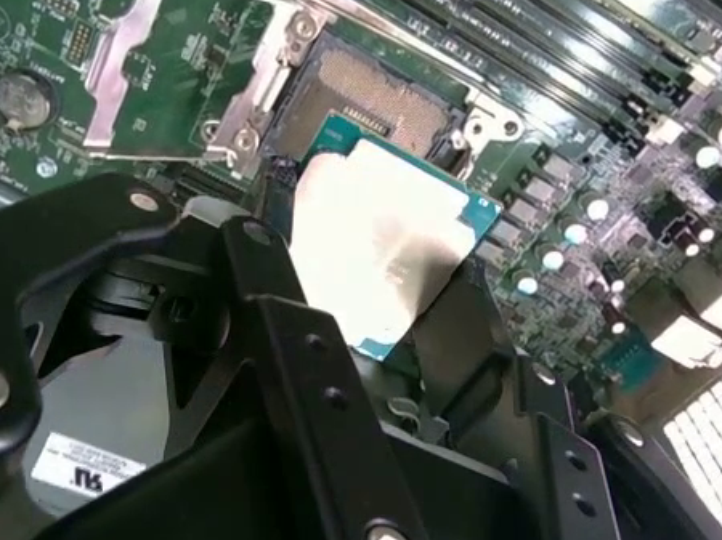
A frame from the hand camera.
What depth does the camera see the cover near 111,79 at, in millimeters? Around 174 millimeters
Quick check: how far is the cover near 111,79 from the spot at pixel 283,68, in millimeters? Around 64 millimeters
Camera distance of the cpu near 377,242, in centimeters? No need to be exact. Around 15 centimeters
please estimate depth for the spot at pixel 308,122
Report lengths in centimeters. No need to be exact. Around 23 centimeters
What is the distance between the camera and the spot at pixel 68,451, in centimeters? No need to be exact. Around 18 centimeters
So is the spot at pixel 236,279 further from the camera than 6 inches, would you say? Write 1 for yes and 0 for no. 0
